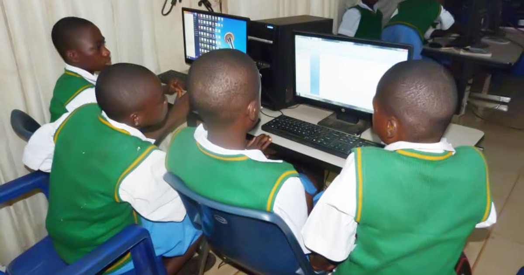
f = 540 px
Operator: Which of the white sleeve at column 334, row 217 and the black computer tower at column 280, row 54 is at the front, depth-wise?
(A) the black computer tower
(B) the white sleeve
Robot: (B)
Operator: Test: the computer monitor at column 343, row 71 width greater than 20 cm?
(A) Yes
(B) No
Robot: (A)
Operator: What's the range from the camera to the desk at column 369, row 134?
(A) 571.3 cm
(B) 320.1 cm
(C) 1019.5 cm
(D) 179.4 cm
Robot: (D)
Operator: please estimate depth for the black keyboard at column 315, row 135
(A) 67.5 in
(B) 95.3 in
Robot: (A)
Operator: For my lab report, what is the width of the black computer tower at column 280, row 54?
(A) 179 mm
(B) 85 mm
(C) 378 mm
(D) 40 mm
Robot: (A)
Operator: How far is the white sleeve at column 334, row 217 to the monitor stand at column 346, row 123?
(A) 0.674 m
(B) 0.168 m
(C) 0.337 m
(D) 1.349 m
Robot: (A)
